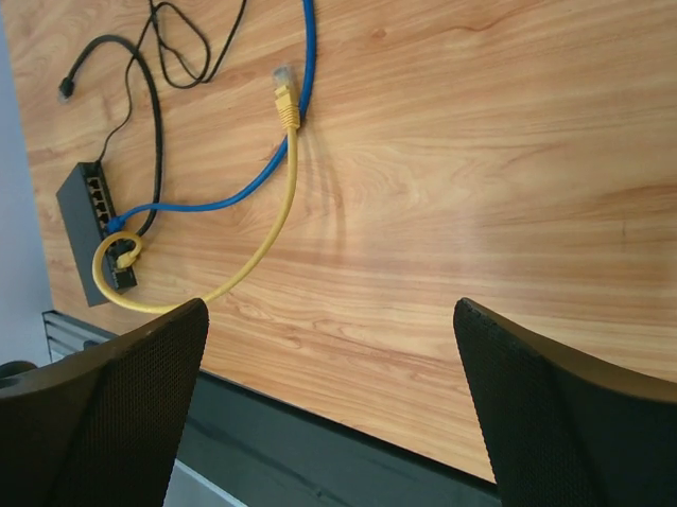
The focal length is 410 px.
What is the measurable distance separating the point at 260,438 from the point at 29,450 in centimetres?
33.8

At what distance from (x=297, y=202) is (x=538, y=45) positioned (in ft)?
0.57

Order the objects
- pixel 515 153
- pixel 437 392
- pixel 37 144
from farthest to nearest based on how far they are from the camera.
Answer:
pixel 37 144 → pixel 437 392 → pixel 515 153

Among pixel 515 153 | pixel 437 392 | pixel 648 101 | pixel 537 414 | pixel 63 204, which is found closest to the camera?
pixel 537 414

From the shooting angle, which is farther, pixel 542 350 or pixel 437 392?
pixel 437 392

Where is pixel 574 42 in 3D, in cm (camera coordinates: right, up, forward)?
(10.1, 9.0, 17.4)

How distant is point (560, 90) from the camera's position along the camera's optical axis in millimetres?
181

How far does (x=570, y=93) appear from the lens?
7.03 inches

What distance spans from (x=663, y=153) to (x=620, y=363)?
9.2 centimetres

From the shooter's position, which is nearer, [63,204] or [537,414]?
[537,414]

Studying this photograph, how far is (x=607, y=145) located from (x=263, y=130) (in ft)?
0.72

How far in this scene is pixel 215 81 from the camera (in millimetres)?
329

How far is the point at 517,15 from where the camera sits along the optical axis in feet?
0.61

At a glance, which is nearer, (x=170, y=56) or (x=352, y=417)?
(x=352, y=417)

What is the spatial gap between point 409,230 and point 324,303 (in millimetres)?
89

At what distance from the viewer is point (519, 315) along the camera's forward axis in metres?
0.21

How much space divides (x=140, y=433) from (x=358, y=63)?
0.22 meters

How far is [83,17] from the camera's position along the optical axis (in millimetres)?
461

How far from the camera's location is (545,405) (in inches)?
3.35

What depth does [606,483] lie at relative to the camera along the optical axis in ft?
0.23

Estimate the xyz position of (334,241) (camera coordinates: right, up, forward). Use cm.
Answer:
(-0.3, 0.8, 27.9)

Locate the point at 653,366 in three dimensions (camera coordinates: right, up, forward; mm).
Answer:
(136, -49, 177)

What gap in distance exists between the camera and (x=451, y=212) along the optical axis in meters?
0.22
